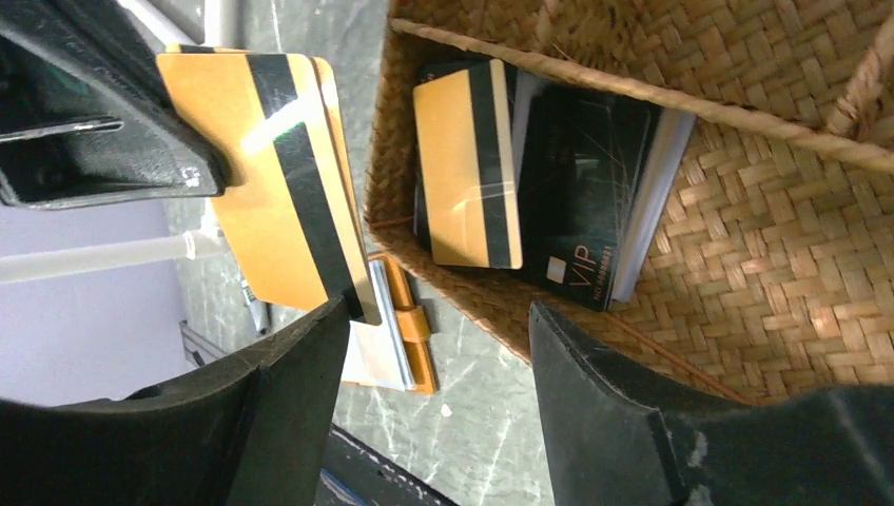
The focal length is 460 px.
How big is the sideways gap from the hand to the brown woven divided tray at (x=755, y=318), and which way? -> Right 117 millimetres.
